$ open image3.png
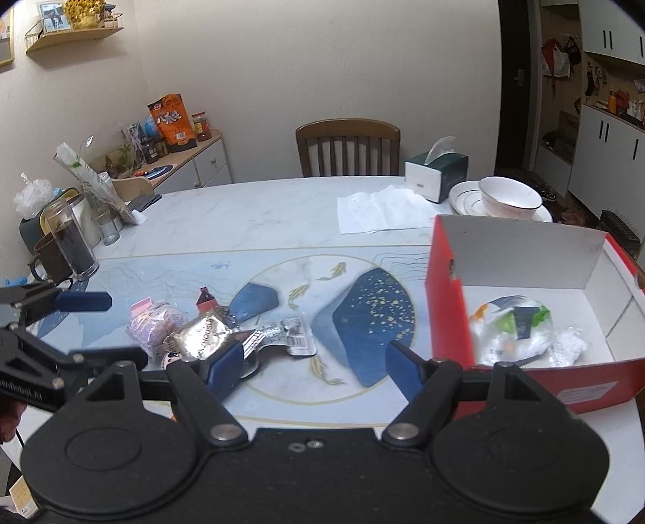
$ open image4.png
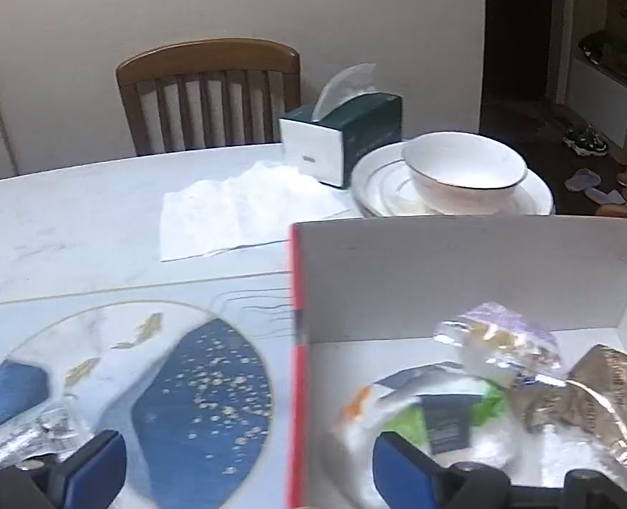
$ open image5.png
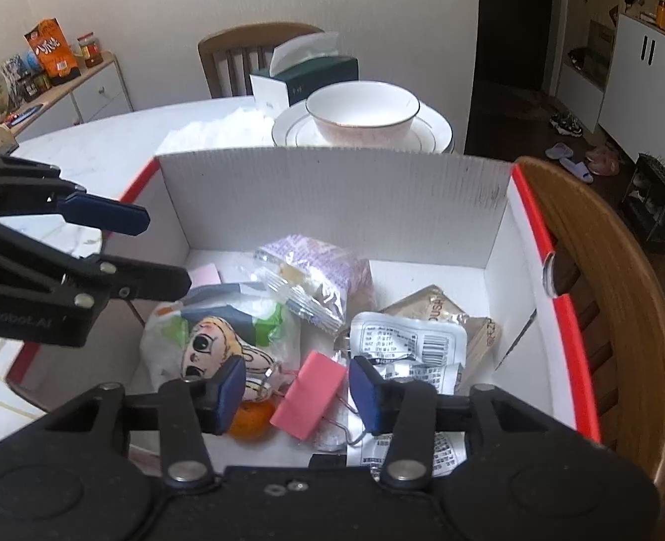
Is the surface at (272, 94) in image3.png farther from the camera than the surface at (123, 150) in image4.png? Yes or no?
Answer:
no
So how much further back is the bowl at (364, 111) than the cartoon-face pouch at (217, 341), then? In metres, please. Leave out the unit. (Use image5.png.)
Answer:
0.180
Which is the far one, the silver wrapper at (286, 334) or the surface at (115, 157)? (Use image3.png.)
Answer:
surface at (115, 157)
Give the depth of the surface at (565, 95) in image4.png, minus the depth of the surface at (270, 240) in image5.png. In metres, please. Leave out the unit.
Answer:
2.534
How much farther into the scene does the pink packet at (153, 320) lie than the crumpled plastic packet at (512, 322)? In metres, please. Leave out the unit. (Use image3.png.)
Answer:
0.071
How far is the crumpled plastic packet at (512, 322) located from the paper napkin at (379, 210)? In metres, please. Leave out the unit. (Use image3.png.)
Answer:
0.351
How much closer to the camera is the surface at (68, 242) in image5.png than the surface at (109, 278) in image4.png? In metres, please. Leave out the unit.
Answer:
0.122
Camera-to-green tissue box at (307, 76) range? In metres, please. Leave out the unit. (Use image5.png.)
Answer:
0.462
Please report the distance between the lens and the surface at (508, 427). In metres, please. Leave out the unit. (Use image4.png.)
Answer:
0.299
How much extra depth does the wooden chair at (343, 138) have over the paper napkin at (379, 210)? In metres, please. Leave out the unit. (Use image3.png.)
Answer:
0.654
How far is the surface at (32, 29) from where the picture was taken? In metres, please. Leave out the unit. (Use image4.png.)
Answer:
1.125
